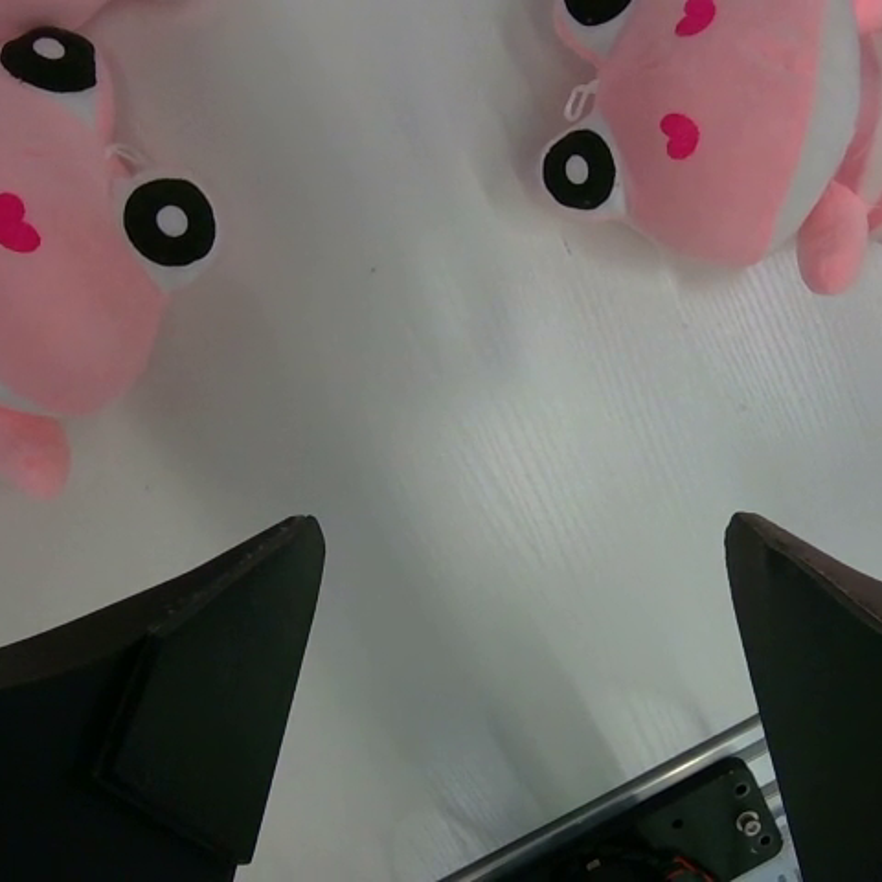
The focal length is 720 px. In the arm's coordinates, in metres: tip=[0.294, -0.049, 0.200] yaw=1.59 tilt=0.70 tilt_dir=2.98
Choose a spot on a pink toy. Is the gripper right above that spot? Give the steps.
Pink toy: pixel (754, 124)
Spot straight below the gripper: (464, 409)
Gap right in the image ≈ 0.093 m
Gap up in the image ≈ 0.106 m
Image right, in the arm's axes = (cos(yaw), sin(yaw)) = (cos(1.59), sin(1.59)) = (-0.019, 1.000)
Image up, in the arm's axes = (-sin(yaw), cos(yaw)) = (-1.000, -0.019)
Move = gap right × image right + gap up × image up = 0.093 × (-0.019, 1.000) + 0.106 × (-1.000, -0.019) = (-0.108, 0.091) m
New position = tip + move = (0.294, -0.049) + (-0.108, 0.091) = (0.186, 0.042) m
Distance to move = √((-0.108)² + 0.091²) = 0.141 m
Lined up (within 0.02 m)? 0.141 ≥ 0.02, so no
